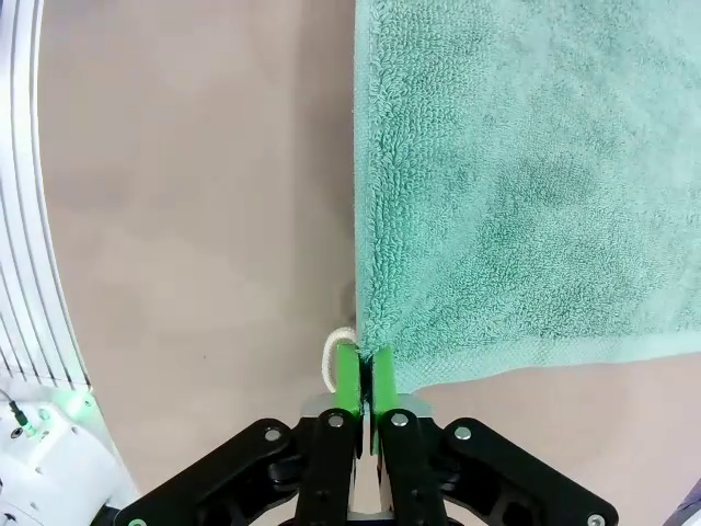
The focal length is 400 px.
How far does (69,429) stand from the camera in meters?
0.37

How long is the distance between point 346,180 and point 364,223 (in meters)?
0.03

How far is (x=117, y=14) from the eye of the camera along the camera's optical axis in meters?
0.13

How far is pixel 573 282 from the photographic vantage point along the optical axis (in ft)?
0.58

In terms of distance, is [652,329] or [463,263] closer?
[463,263]

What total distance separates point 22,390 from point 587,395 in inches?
23.30

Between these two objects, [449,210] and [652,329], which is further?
[652,329]

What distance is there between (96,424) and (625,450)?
0.55 meters

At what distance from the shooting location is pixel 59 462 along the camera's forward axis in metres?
0.33

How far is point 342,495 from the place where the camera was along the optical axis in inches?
3.09

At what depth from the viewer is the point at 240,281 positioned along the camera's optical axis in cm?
18.0

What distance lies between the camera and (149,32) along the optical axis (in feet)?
0.44

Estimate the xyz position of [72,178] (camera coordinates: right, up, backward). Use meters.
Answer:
(-0.137, 0.046, -0.157)

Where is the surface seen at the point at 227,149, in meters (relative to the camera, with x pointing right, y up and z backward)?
(-0.053, 0.051, -0.157)

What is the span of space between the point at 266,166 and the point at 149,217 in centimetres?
6.1

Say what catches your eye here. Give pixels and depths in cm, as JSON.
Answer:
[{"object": "towel", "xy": [526, 186], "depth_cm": 15.3}]

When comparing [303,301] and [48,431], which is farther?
[48,431]

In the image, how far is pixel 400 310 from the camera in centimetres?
16.4
